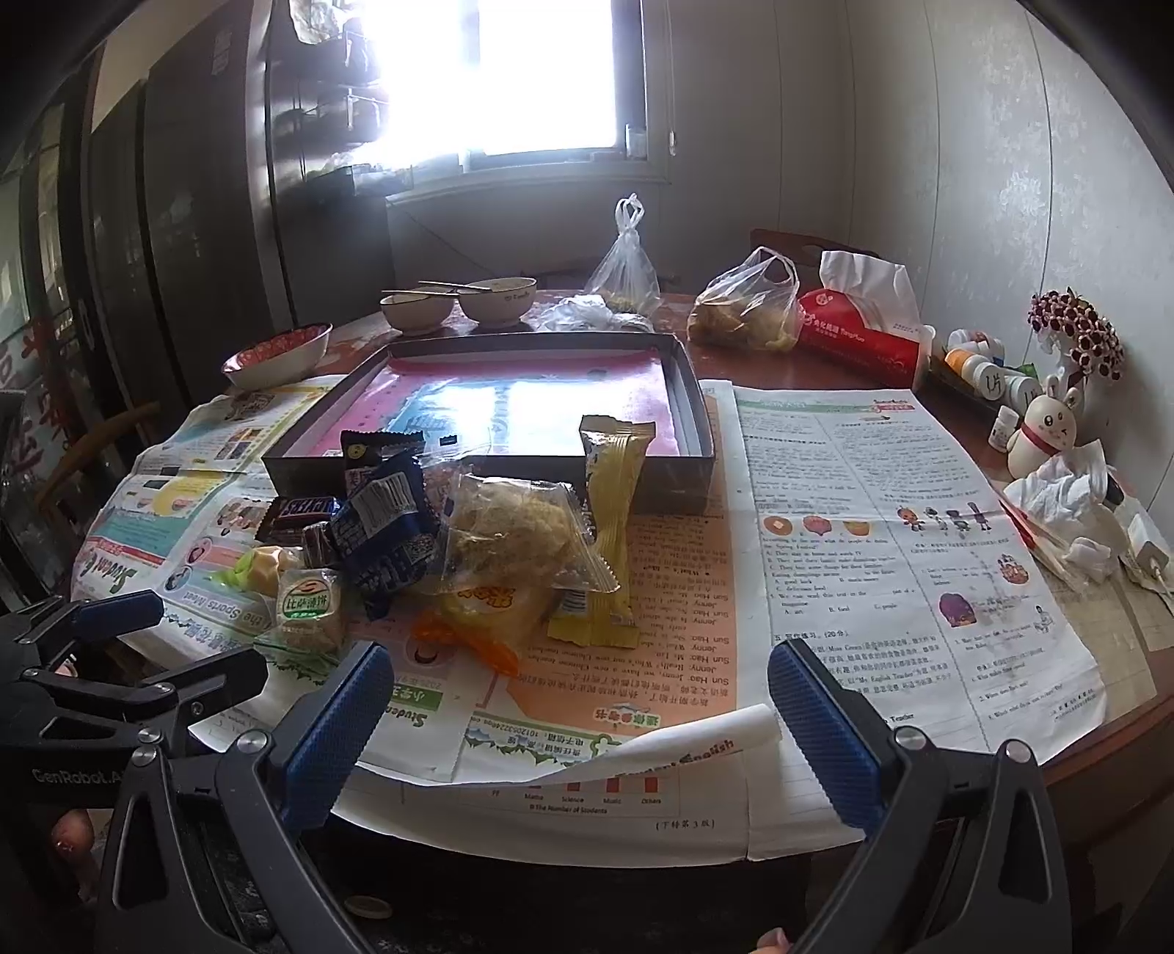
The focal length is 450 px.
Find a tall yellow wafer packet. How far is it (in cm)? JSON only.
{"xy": [613, 521], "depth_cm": 20.2}
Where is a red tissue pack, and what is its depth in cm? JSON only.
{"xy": [858, 330], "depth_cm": 43.5}
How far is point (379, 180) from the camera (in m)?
0.867
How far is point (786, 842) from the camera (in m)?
0.121
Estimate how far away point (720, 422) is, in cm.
34.4
